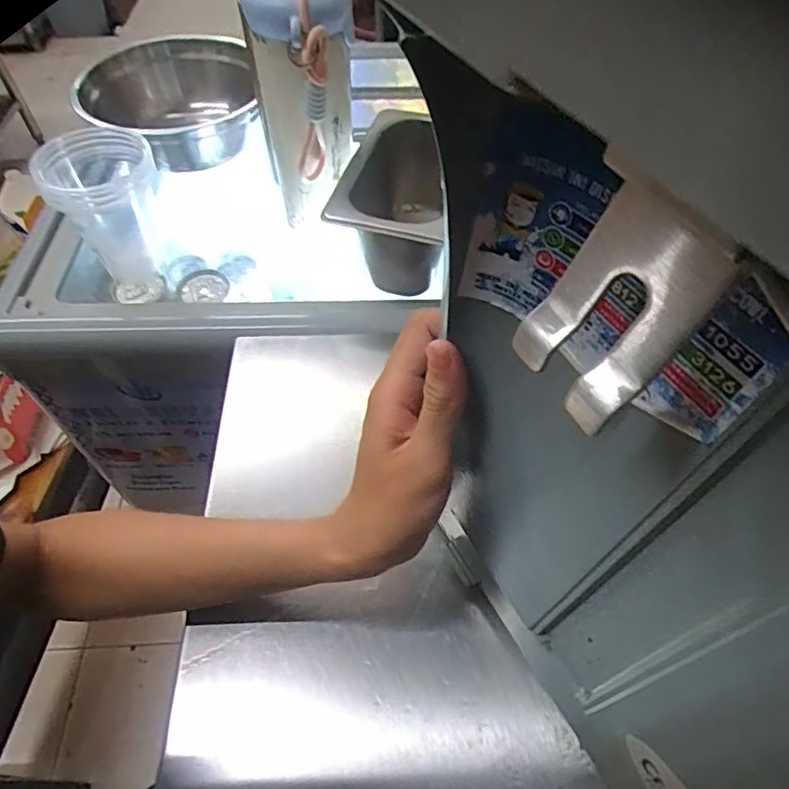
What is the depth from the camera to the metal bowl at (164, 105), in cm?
61.5
